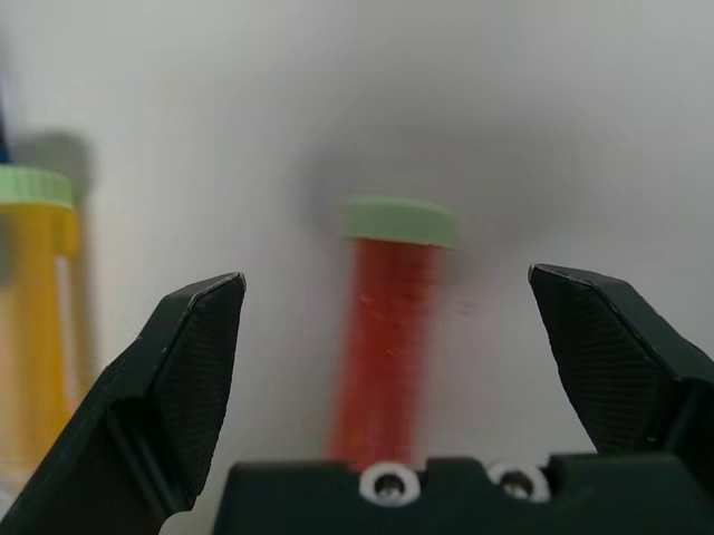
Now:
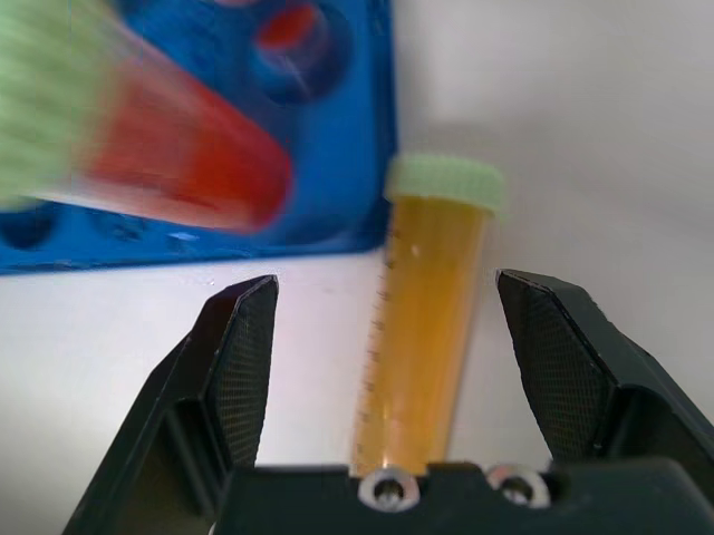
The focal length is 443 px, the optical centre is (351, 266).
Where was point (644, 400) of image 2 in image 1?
on the gripper
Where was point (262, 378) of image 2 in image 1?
on the gripper
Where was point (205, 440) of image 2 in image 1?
on the gripper
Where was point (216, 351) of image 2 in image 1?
on the gripper
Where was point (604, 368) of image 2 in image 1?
on the gripper
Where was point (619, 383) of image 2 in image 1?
on the gripper
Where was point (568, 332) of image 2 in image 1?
on the gripper
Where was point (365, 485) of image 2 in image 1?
on the gripper
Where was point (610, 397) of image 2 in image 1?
on the gripper
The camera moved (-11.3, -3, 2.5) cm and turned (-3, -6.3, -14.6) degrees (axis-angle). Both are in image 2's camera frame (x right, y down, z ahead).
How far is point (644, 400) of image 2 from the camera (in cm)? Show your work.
In image 1: it moves with the camera, so can't triangulate
Depth ≈ 6.2 cm
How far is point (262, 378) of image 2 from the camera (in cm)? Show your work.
In image 1: it moves with the camera, so can't triangulate
Depth ≈ 8.7 cm
